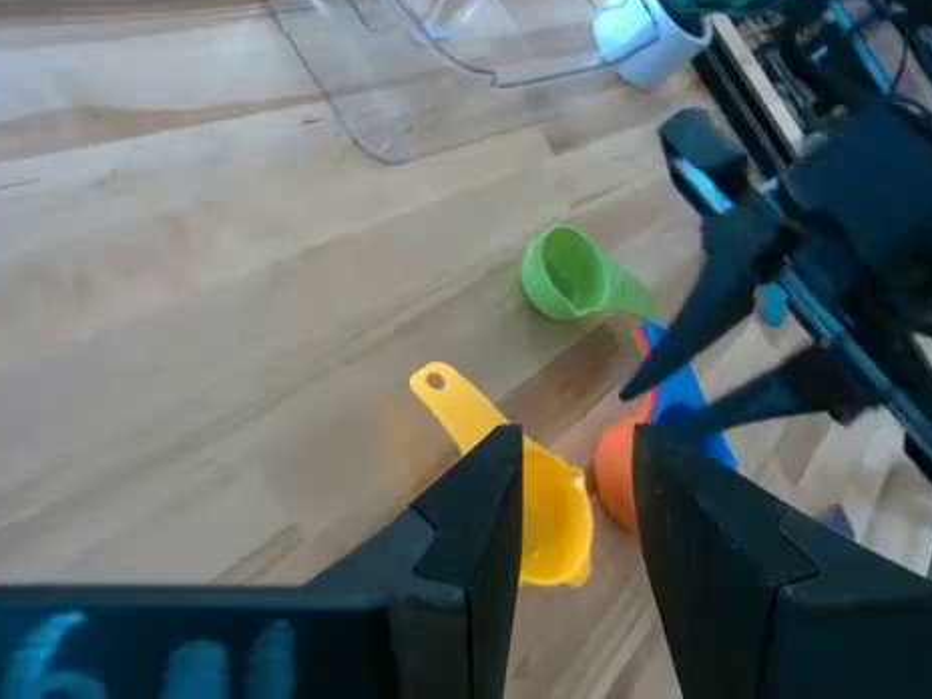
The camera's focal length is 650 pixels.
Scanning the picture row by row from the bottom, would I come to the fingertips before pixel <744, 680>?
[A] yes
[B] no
[B]
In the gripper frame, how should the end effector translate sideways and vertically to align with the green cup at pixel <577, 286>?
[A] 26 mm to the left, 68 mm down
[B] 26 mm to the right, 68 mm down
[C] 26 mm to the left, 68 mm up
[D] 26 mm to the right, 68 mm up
[B]
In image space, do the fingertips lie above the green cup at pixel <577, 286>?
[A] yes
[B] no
[B]
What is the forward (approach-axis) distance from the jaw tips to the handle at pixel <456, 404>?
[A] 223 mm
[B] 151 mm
[A]
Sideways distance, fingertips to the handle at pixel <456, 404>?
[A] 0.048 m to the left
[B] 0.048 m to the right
[A]
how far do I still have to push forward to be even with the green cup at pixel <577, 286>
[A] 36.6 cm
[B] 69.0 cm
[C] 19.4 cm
[A]
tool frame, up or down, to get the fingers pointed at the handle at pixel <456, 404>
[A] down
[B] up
[A]
